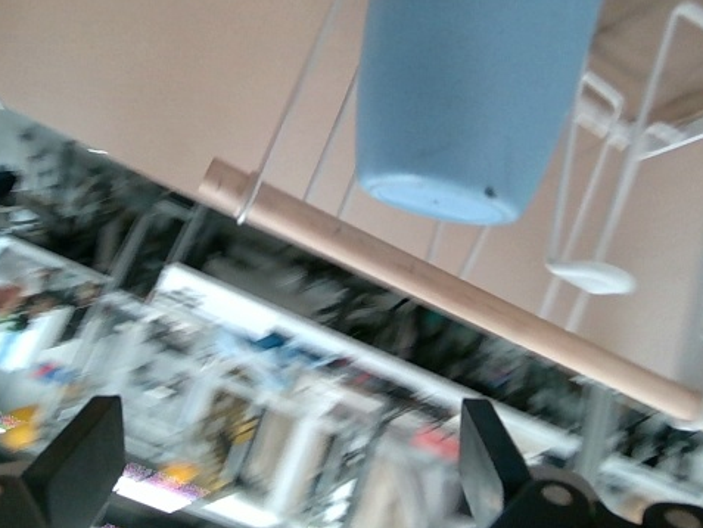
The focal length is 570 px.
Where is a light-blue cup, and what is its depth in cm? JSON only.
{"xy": [485, 33], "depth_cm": 15.7}
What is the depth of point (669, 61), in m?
0.305
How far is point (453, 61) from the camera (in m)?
0.157
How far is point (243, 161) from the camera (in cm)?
67.3
